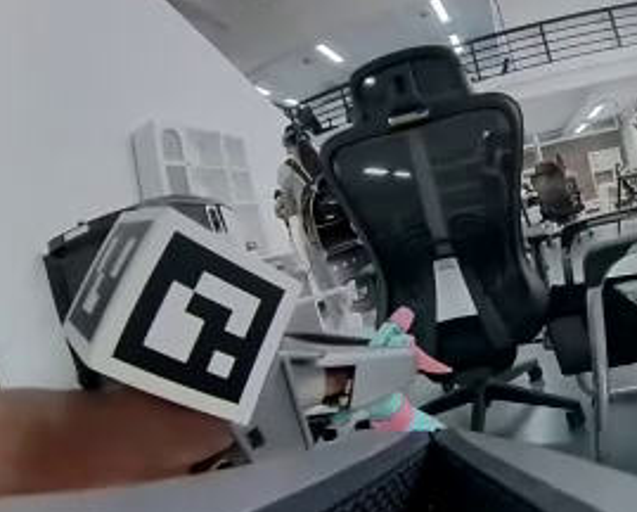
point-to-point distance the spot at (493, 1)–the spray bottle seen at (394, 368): 6.3 m
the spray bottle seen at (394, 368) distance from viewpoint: 0.2 m
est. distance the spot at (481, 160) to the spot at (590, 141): 5.6 m
